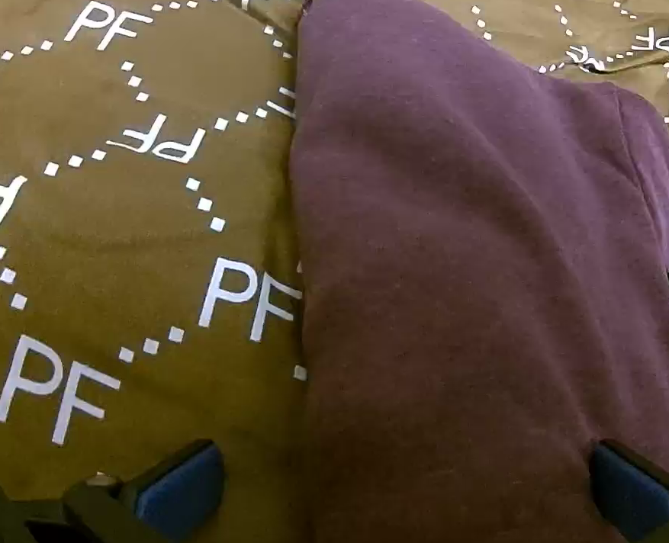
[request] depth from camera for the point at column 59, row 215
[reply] 169 millimetres
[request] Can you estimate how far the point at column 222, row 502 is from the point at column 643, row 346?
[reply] 142 millimetres
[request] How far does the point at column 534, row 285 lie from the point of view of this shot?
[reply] 162 millimetres
